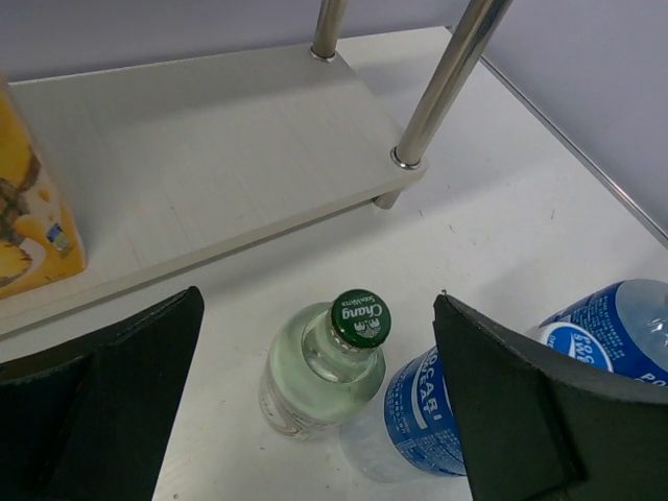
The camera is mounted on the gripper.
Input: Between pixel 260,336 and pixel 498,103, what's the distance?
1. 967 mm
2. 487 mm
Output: 2
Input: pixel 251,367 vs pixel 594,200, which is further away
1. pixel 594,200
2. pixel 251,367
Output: 1
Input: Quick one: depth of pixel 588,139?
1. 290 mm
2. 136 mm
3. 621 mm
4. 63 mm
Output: 3
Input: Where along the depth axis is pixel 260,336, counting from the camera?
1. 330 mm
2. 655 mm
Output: 1
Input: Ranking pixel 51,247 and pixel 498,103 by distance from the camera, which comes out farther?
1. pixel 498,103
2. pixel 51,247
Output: 1
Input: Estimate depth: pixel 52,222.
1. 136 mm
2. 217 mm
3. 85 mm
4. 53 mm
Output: 2
